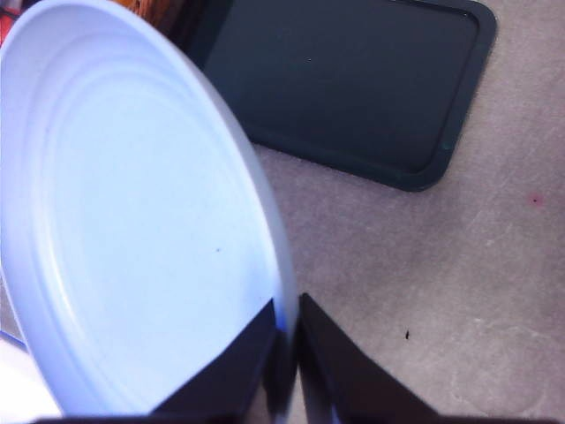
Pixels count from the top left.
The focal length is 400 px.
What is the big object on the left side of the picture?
It is a smooth, pale bluish-white plate or shallow dish, tilted toward the camera.
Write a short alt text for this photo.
A pale plate is tilted close to the camera above a greyish-brown surface, with a dark rectangular tray behind it.
Could you check which is nearer to the camera, pixel (x=408, y=45) or the plate at (x=132, y=230)?
plate at (x=132, y=230)
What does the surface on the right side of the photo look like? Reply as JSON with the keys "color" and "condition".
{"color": "greyish brown", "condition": "marked with small spots"}
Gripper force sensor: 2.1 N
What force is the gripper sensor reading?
The gripper force sensor reads 2.1 N.
